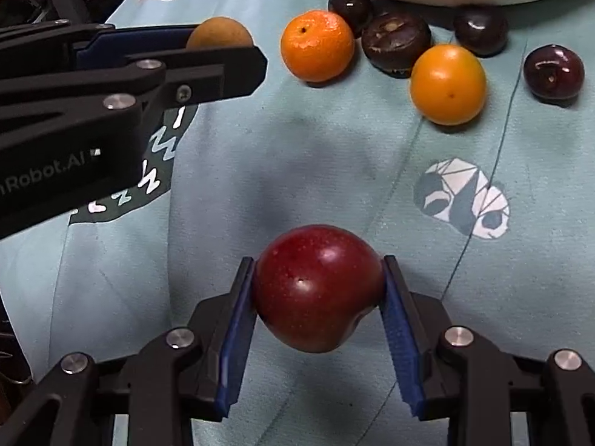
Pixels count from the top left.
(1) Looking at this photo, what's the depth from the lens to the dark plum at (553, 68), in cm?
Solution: Relative to the camera, the dark plum at (553, 68) sits at a depth of 14.6 cm.
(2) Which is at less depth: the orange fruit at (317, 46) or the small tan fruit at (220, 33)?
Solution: Checking the orange fruit at (317, 46) against the small tan fruit at (220, 33), the one with less depth is the small tan fruit.
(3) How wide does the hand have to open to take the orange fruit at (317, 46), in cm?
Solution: The estimated width of the orange fruit at (317, 46) is 4.4 cm.
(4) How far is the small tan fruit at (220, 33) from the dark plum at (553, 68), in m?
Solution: The real-world distance between the small tan fruit at (220, 33) and the dark plum at (553, 68) is approximately 0.147 m.
